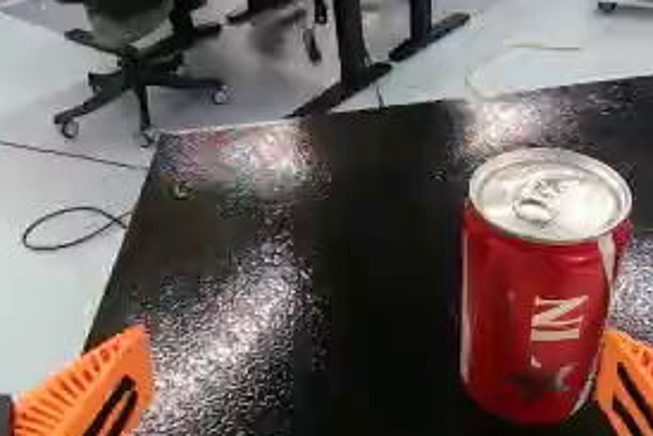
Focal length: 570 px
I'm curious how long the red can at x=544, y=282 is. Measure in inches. 5 inches
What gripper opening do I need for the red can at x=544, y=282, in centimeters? 5 centimeters
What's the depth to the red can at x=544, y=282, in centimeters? 19 centimeters
